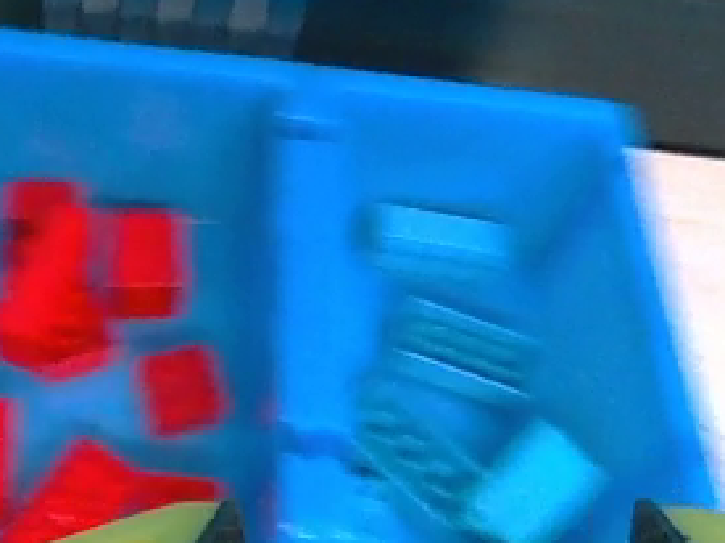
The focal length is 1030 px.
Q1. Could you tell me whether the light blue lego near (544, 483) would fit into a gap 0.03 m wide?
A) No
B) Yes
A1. A) No

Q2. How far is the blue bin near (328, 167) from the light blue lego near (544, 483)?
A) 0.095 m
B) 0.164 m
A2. B) 0.164 m

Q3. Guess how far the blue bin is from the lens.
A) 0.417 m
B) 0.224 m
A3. A) 0.417 m

